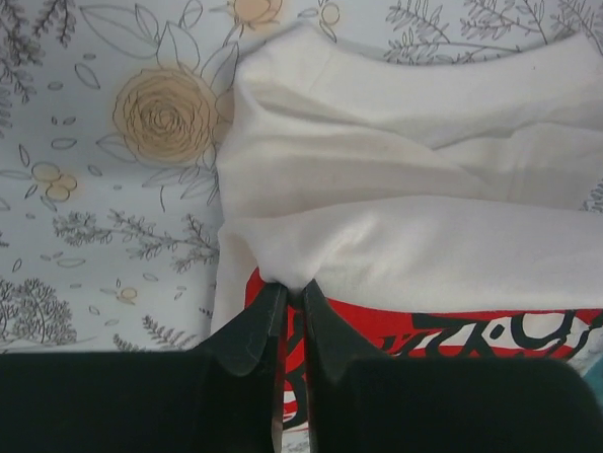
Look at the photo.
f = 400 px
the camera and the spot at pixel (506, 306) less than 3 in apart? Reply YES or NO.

NO.

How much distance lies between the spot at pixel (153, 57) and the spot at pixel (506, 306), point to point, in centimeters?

Roughly 17.3 cm.

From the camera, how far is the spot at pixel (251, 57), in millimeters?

154 mm from the camera.

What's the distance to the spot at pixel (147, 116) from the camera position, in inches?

Roughly 6.1 in.

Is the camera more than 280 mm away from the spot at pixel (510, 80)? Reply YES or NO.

NO.

